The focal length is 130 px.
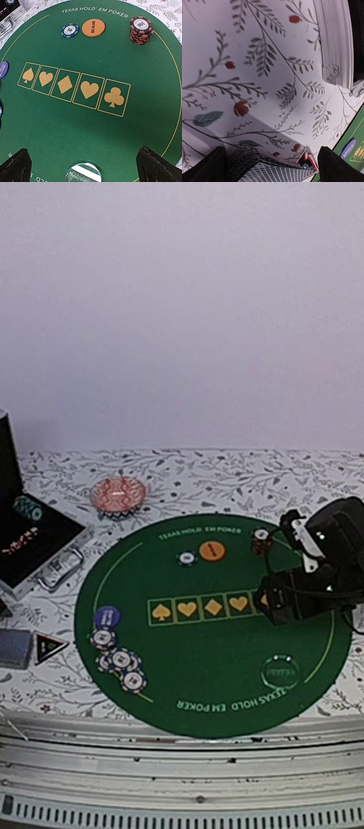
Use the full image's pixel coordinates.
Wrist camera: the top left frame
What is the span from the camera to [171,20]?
228 millimetres

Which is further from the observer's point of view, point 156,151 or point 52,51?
point 52,51

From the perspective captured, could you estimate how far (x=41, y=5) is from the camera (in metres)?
0.31

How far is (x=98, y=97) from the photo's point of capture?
214 millimetres

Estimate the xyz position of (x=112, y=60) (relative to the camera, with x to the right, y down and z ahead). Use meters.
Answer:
(0.039, -0.054, 0.225)

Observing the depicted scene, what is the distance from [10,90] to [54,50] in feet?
0.44

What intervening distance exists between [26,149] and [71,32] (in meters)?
0.26

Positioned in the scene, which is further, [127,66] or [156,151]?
[127,66]

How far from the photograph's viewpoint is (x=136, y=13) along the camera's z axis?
24.3 cm

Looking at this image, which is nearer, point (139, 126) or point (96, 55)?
point (139, 126)

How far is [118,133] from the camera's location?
19.5 cm

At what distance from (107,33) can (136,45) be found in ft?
0.20

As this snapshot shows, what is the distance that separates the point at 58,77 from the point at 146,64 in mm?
161

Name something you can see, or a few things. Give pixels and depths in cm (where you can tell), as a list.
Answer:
- purple small-blind button (2,69): 26.7 cm
- clear round disc (83,174)
- orange big-blind button (93,27): 24.7 cm
- blue chip (69,30): 25.6 cm

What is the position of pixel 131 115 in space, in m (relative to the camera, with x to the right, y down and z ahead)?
(0.064, 0.039, 0.198)

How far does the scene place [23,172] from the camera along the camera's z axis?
0.08 metres

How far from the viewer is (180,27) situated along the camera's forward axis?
0.724ft

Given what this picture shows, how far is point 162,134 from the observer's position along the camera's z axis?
0.595 feet
